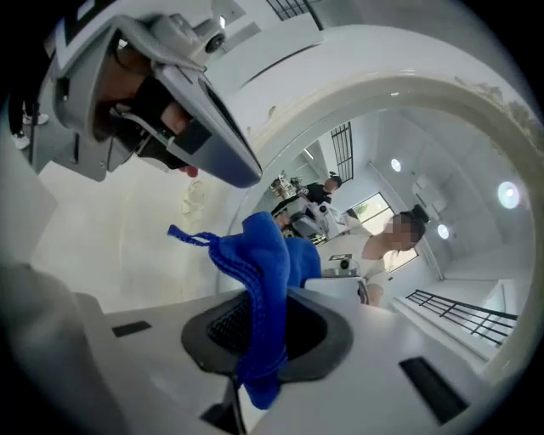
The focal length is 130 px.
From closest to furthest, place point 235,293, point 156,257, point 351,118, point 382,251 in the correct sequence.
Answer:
point 235,293 → point 351,118 → point 156,257 → point 382,251

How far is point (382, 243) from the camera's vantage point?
1.640 feet

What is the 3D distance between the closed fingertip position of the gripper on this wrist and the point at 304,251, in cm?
7.7

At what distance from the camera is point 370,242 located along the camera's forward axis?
539mm

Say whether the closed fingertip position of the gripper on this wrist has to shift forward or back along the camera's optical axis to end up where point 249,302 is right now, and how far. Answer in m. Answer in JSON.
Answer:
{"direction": "back", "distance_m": 0.023}

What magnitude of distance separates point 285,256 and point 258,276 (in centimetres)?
2.4

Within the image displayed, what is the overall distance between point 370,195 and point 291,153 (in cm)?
642.5

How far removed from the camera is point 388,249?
0.476 metres

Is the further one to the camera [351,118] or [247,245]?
[351,118]

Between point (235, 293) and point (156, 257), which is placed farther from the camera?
point (156, 257)

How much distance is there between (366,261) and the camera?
1.684 ft

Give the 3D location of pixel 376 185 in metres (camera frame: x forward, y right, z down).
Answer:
(4.751, 4.692, -1.518)

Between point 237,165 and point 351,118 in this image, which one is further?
point 351,118

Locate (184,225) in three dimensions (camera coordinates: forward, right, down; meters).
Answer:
(0.259, -0.200, 0.014)

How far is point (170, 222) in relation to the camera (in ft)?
0.890

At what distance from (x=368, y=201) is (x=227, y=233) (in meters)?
6.614

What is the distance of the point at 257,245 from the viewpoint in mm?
97

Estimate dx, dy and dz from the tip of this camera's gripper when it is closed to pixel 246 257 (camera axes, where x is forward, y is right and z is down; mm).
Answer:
(-9, -13, -23)

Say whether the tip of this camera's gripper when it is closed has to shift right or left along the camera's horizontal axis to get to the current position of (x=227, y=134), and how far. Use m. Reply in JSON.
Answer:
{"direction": "left", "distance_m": 0.020}

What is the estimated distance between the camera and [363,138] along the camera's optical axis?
12.120 feet

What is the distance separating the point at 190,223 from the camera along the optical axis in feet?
0.804

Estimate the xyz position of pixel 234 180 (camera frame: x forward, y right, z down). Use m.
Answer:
(0.095, -0.029, -0.030)

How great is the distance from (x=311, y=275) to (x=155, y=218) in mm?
352

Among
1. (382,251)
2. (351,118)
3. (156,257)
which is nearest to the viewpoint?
(351,118)

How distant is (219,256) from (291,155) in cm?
19.1

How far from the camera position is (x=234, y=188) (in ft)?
0.639
